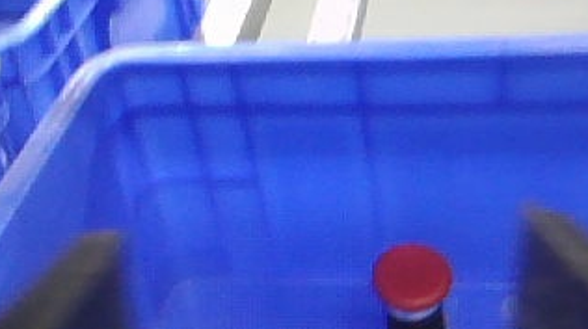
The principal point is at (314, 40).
Report x, y, z in millimeters for the red button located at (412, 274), relative to the camera, with axes x forward, y right, z down.

(430, 46, 110)

